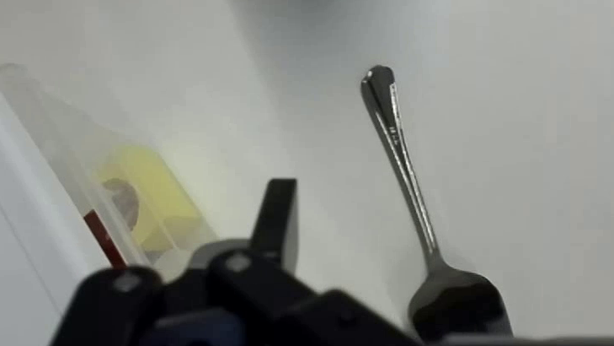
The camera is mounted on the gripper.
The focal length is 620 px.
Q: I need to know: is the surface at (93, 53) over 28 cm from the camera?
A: yes
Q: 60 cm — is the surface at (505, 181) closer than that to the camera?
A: yes
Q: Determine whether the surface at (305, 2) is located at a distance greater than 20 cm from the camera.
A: yes
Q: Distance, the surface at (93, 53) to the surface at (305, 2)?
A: It's about 18 cm.
